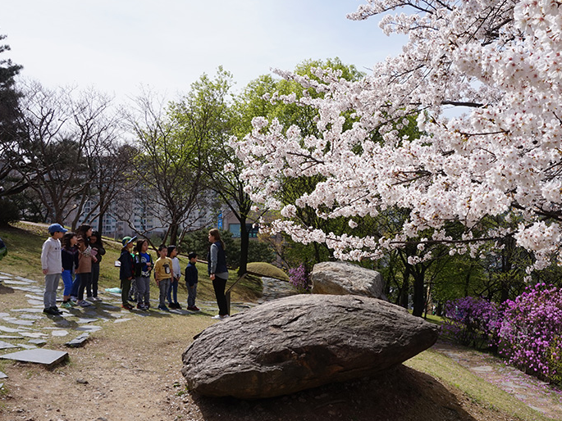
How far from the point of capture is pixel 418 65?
6000 millimetres

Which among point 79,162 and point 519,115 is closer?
point 519,115

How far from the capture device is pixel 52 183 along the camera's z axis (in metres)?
21.5

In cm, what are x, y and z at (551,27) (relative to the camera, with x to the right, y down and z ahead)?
(146, -99, 239)

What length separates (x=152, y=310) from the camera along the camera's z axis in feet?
34.0

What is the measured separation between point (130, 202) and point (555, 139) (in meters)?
29.0

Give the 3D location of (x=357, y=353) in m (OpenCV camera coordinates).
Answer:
(0.85, 1.59, 5.06)

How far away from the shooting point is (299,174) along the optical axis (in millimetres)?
7972

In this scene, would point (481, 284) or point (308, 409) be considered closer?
point (308, 409)

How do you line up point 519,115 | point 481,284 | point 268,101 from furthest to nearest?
1. point 268,101
2. point 481,284
3. point 519,115

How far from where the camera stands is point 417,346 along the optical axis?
5441 mm

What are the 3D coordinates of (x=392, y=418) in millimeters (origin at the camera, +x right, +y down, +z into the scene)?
(1332, 2483, 5355)

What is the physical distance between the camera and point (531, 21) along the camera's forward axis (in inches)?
97.1

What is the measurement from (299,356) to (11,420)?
2.72 m

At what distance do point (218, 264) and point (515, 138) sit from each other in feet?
22.7

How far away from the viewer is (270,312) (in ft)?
19.2

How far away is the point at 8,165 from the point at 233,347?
1743cm

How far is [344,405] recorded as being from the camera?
17.7 ft

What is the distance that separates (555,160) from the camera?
3.71 meters

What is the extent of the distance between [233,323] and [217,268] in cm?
363

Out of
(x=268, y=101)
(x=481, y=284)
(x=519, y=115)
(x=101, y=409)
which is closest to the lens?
(x=519, y=115)

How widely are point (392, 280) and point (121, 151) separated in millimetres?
13503

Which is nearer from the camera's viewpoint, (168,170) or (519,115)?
(519,115)
